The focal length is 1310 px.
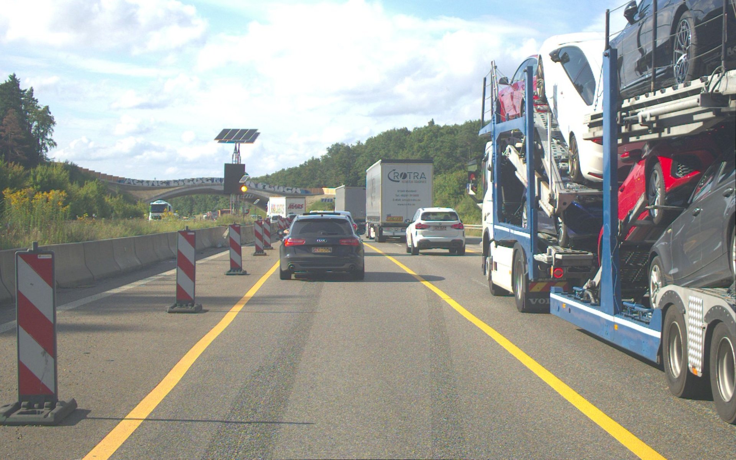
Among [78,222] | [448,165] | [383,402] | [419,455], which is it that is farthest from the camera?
[448,165]

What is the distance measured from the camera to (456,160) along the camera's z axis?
63054 mm

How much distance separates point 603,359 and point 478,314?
5941 mm

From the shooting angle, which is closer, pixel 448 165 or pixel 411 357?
pixel 411 357

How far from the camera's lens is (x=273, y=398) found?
34.9 feet

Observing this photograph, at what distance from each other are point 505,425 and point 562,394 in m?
1.84

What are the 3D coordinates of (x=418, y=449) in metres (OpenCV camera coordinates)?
(0.34, 1.44, 8.50)

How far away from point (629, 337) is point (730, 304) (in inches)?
125

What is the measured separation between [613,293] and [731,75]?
4440 millimetres

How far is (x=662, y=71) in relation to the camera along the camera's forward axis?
13.5m

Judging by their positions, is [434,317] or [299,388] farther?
[434,317]

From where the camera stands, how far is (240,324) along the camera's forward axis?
17.5 metres

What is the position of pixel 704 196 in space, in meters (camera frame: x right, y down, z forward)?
(3.16, -0.26, 12.24)

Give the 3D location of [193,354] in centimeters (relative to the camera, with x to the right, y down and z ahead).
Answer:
(-181, 134, 1383)

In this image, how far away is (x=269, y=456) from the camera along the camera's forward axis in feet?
26.8

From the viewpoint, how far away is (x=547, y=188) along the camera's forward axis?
18.0 m

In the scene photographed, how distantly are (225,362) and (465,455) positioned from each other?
5249mm

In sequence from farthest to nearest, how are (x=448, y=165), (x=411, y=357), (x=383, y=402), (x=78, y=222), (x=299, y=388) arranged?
1. (x=448, y=165)
2. (x=78, y=222)
3. (x=411, y=357)
4. (x=299, y=388)
5. (x=383, y=402)

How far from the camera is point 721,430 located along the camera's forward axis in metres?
9.37

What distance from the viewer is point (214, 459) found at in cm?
814

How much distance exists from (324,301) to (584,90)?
20.7 feet

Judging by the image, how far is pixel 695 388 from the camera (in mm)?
10476

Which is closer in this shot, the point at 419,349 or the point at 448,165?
the point at 419,349
